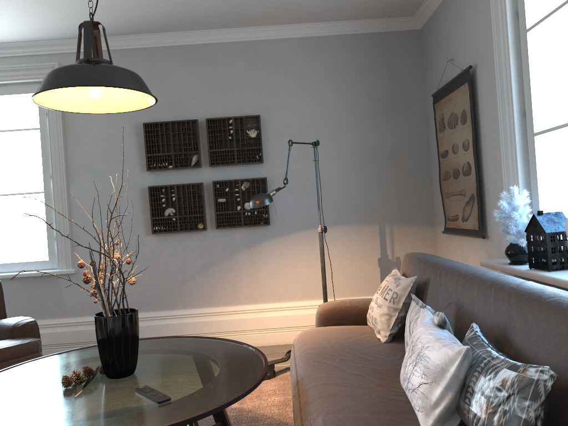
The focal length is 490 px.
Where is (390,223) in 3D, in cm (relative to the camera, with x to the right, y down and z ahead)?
(93, 12, 429)

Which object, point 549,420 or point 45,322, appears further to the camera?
point 45,322

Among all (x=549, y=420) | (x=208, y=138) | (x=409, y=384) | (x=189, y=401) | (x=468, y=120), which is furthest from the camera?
(x=208, y=138)

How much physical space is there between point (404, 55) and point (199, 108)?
1.85 m

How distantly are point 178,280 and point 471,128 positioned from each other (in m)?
2.65

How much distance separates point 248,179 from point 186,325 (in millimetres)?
1366

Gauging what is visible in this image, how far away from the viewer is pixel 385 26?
14.0 ft

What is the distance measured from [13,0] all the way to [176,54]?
1284 millimetres

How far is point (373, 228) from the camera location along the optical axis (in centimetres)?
429

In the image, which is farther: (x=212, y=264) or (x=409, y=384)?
(x=212, y=264)

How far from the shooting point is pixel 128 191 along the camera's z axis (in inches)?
168

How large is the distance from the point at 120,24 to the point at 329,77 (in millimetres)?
1780

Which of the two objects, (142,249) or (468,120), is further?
(142,249)

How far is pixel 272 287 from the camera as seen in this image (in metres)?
4.28

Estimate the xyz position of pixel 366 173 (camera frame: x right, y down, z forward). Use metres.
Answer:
(0.72, -0.32, 4.29)

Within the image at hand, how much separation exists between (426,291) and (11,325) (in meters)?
2.60

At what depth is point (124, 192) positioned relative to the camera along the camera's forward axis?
4267 mm

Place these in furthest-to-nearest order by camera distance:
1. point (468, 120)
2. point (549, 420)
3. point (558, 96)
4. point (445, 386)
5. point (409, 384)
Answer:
point (468, 120) > point (558, 96) > point (409, 384) > point (445, 386) > point (549, 420)

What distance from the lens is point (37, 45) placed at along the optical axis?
13.8ft

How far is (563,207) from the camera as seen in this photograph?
2.42 meters

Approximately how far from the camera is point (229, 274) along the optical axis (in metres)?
4.27

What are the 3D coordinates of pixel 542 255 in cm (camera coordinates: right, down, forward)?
(121, 21, 230)

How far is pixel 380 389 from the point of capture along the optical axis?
1.86m
